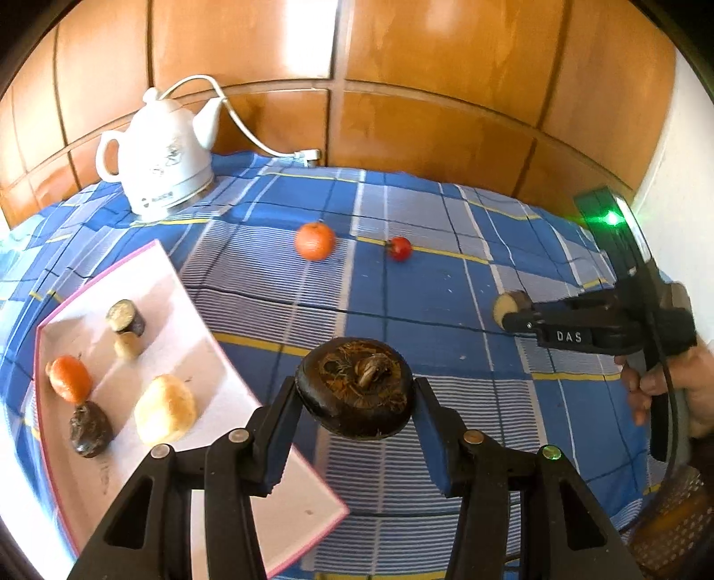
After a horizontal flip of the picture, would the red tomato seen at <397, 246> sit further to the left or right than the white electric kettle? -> Left
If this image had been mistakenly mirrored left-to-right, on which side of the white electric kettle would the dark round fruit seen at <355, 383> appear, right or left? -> Left
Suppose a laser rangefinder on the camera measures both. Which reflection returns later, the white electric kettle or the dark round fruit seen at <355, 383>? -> The white electric kettle
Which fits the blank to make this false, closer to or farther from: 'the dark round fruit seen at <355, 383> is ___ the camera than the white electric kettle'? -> Farther from
